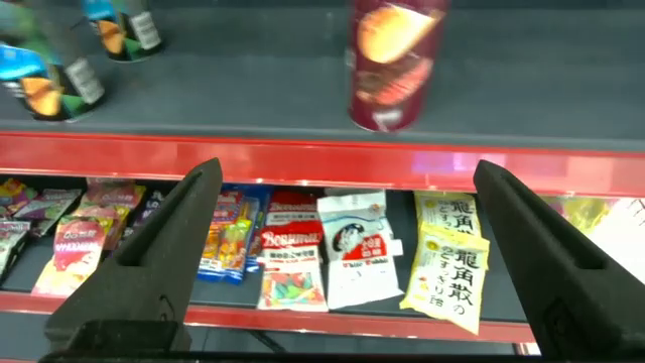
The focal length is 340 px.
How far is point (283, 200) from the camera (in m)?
0.758
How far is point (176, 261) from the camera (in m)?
0.087
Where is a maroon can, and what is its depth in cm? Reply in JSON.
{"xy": [395, 24], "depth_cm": 21.8}
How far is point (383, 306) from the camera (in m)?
0.607
